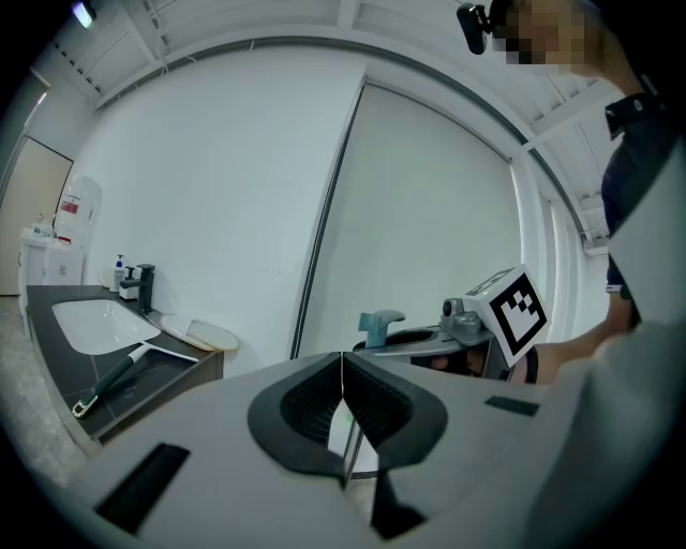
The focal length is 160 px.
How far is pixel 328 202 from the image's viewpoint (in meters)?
0.761

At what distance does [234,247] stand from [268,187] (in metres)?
0.252

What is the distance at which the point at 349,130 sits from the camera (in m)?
0.804

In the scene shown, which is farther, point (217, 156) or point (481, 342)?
point (217, 156)

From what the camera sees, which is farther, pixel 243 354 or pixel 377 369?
pixel 243 354

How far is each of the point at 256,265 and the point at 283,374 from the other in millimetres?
518

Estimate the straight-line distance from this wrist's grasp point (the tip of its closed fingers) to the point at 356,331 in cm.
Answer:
70.0

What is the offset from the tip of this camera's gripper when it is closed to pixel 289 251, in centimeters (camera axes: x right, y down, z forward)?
(-18.6, -12.6, 41.5)

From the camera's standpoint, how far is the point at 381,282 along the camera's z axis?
0.789 m

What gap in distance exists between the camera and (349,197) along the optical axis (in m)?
0.784

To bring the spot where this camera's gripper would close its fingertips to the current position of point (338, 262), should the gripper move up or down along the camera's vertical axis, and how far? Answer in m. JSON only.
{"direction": "up", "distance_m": 0.105}

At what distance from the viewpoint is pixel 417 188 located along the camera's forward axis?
84.4cm

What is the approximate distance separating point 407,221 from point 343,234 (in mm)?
366

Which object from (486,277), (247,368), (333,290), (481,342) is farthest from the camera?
(486,277)

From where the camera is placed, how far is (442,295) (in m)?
0.839

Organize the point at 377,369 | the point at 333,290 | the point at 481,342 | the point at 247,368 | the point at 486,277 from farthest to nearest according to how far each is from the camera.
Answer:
the point at 486,277 > the point at 333,290 > the point at 247,368 > the point at 481,342 > the point at 377,369

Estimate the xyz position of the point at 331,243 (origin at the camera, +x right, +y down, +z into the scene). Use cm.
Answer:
(-5.3, -13.9, 76.3)

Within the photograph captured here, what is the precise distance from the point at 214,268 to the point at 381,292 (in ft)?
2.361

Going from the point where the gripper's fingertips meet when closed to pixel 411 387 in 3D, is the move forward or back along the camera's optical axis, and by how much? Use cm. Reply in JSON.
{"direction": "back", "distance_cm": 5.1}

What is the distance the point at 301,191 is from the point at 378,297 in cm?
58.5

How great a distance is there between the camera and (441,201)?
34.09 inches

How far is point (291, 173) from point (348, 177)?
0.362 metres

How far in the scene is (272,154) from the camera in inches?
21.04

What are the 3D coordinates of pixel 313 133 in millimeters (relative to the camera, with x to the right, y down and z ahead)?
(-126, -599, 561)

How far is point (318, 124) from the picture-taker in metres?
0.567

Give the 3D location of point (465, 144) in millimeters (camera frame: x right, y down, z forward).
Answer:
(1034, -1086, 947)
